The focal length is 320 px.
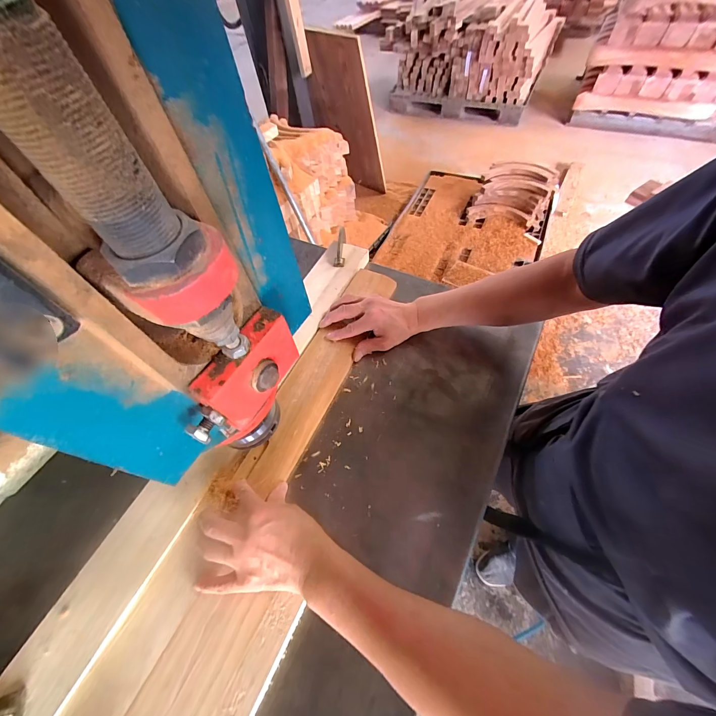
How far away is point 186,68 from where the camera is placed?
0.12m

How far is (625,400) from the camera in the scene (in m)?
0.30

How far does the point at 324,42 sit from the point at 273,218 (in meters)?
2.24

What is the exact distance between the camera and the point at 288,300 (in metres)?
0.23

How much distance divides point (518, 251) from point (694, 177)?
62.62 inches

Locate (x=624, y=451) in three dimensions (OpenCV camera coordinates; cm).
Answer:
(24.9, 8.7, 29.6)

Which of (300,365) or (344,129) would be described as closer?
(300,365)

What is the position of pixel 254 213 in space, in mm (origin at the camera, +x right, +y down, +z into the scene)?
(-57, -79, 174)

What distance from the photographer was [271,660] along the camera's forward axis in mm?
331

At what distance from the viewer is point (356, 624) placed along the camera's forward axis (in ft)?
0.94

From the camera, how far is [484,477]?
0.43 m

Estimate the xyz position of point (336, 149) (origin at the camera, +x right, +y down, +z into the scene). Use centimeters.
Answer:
(-10.5, -102.4, 155.7)

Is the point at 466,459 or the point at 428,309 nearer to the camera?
the point at 466,459

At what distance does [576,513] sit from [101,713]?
1.775 feet

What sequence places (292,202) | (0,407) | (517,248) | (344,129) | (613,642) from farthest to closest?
(344,129) > (517,248) > (292,202) > (613,642) > (0,407)

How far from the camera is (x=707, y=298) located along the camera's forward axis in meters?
0.25

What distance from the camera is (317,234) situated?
1645mm

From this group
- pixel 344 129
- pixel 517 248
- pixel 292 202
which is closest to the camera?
pixel 292 202

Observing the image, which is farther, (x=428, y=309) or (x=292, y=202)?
(x=292, y=202)

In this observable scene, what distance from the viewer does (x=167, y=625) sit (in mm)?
353

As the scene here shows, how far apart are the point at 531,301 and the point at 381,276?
0.27 metres

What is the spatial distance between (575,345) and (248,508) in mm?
1717

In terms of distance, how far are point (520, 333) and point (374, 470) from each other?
1.088ft
